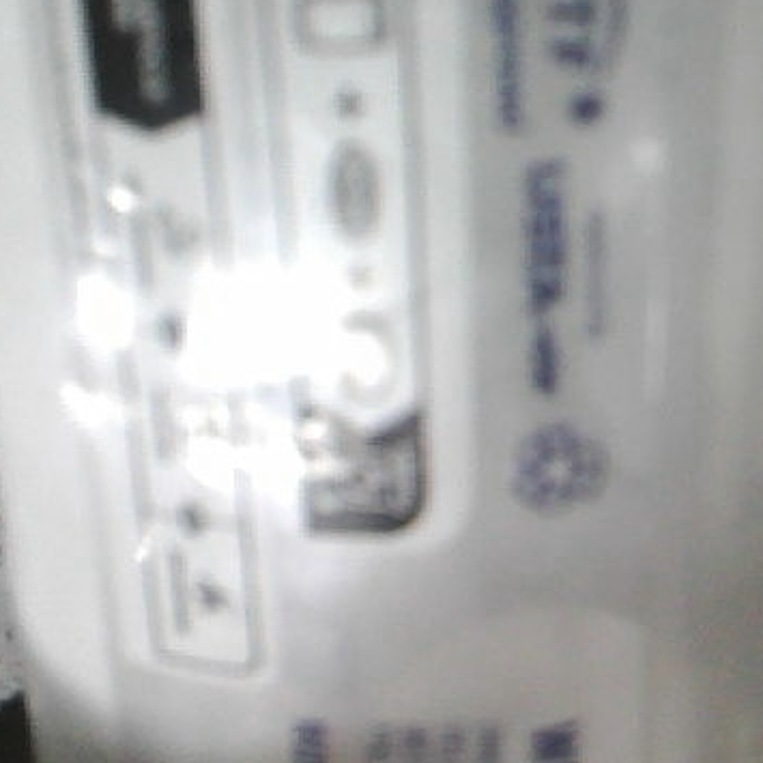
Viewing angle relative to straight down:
30°
